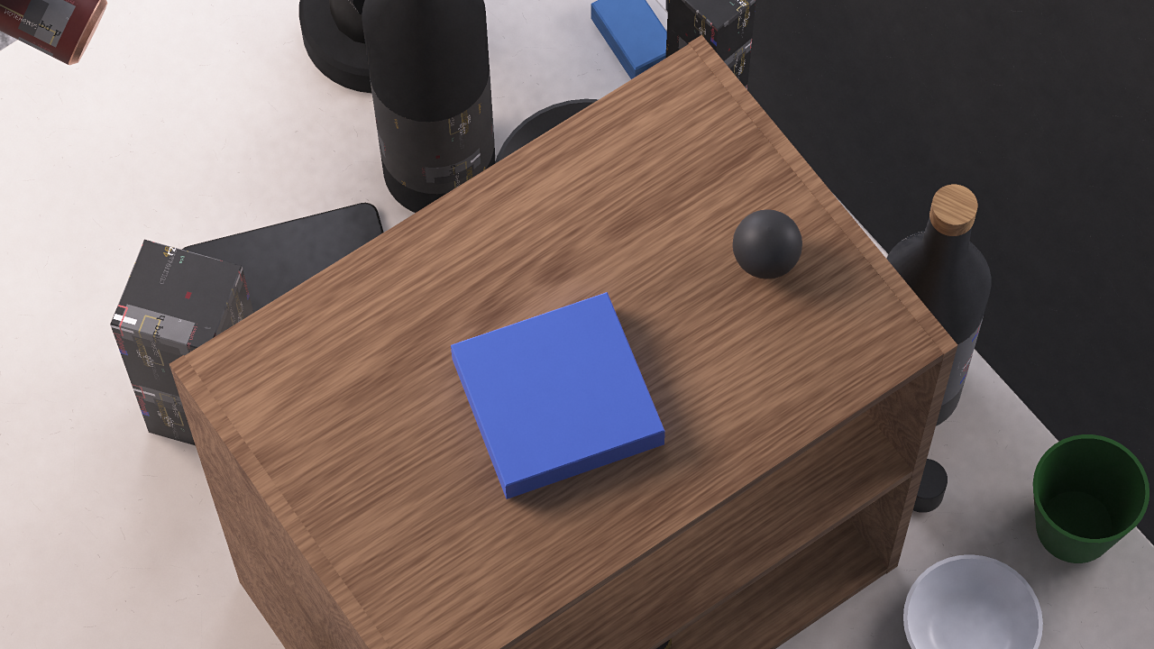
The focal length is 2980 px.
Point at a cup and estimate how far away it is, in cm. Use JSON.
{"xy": [1087, 497], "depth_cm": 220.1}
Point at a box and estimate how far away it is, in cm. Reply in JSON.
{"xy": [557, 395], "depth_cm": 178.5}
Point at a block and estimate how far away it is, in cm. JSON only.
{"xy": [631, 32], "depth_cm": 234.1}
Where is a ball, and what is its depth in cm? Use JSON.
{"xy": [767, 244], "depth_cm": 180.6}
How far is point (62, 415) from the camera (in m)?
2.24
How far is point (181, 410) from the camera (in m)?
2.17
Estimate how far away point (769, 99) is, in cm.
306.9
